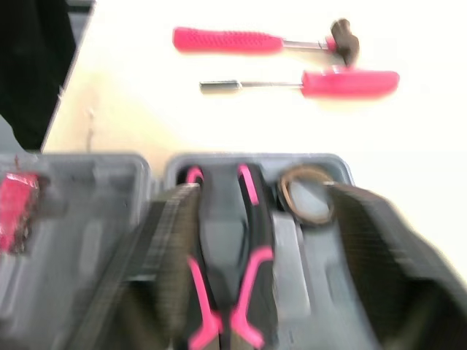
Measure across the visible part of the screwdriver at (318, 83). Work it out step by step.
Real span ≈ 16.4 cm
Edges: (200, 83), (398, 83)
Apparent span = 398 - 200 = 198 px
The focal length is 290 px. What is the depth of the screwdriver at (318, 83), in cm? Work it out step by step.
Distance = focal length * real span / apparent span = 290 * 16.4 / 198 = 24.0 cm
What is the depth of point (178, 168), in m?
0.17
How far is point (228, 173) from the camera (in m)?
0.18
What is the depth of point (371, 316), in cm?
6.9
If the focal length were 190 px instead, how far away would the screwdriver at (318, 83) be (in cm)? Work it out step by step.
Distance = focal length * real span / apparent span = 190 * 16.4 / 198 = 15.7 cm
